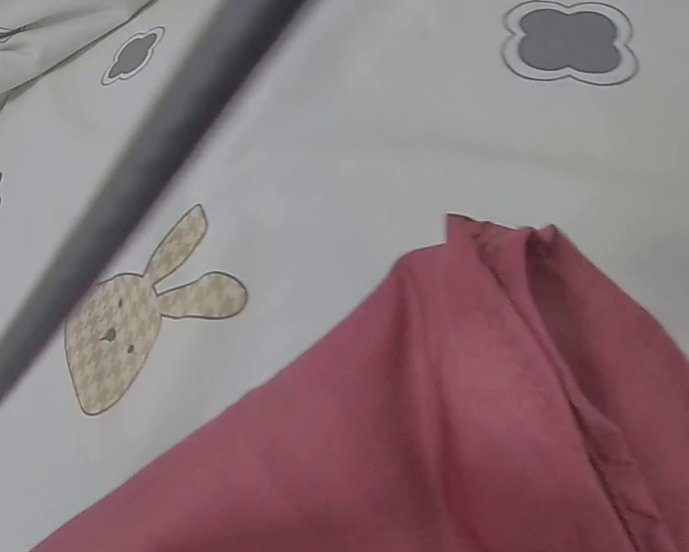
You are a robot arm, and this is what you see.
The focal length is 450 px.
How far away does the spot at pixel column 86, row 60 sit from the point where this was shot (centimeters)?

27.2 centimeters

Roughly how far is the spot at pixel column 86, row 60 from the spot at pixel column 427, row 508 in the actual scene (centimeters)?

33.4 centimeters

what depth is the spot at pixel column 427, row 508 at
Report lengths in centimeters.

9.0 centimeters

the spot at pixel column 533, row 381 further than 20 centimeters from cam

no

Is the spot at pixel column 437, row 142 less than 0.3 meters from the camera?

yes

